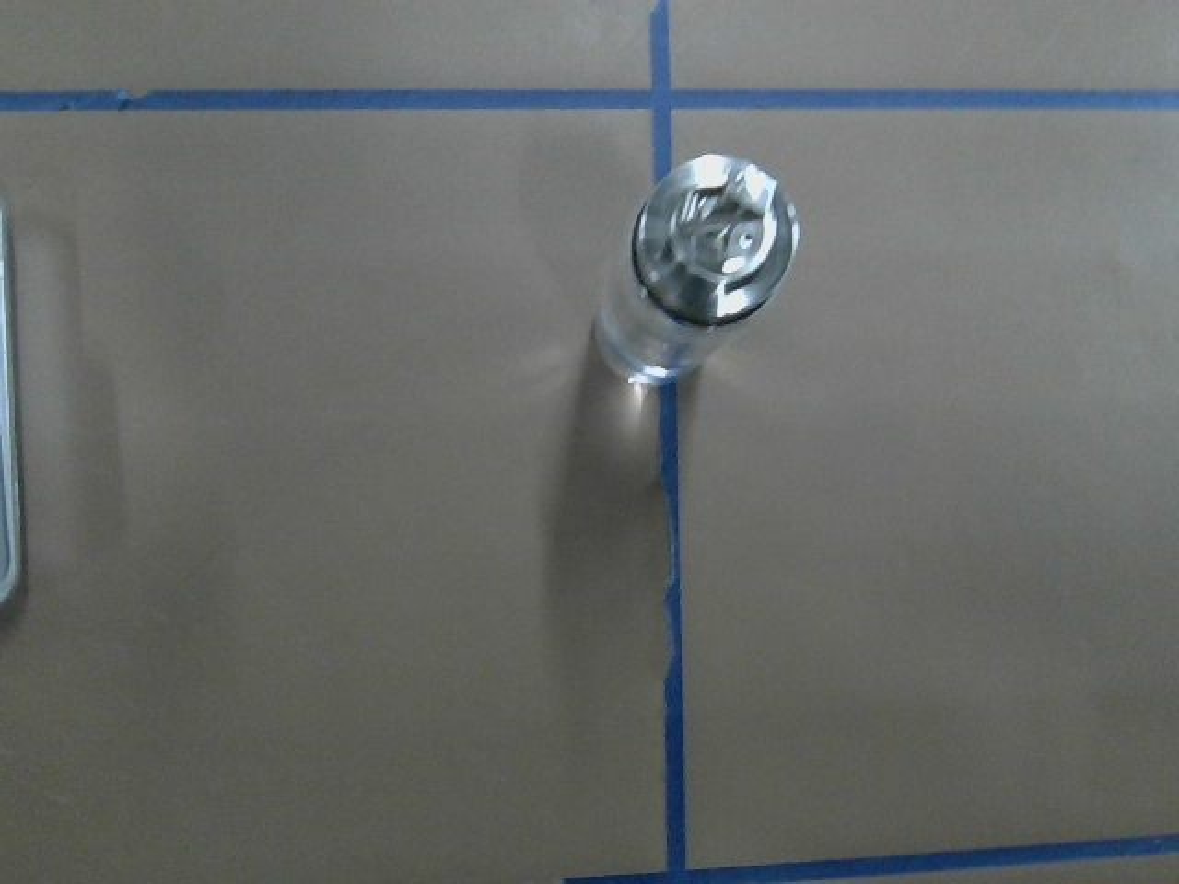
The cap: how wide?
Around 2.0 inches across.
